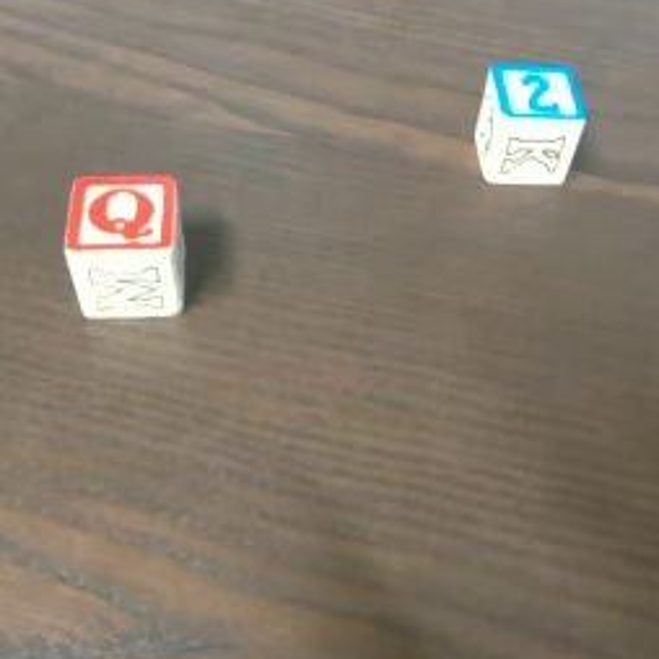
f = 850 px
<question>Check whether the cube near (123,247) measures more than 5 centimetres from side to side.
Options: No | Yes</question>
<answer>No</answer>
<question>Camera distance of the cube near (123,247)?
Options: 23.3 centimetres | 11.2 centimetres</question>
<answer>23.3 centimetres</answer>
